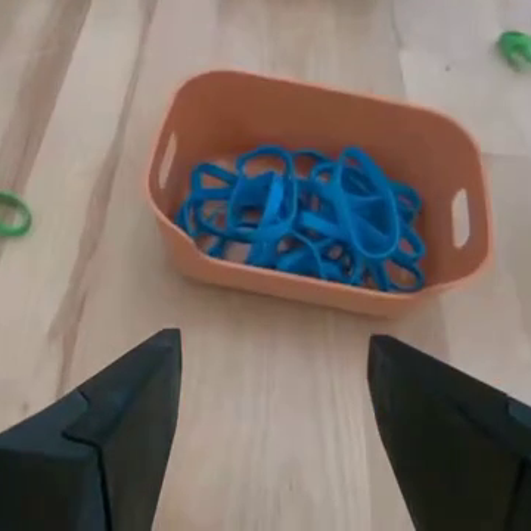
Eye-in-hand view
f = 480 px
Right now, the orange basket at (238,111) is 0.182 meters from the gripper tips.
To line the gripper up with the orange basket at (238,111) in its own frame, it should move 0.009 meters to the left and 0.044 meters up.
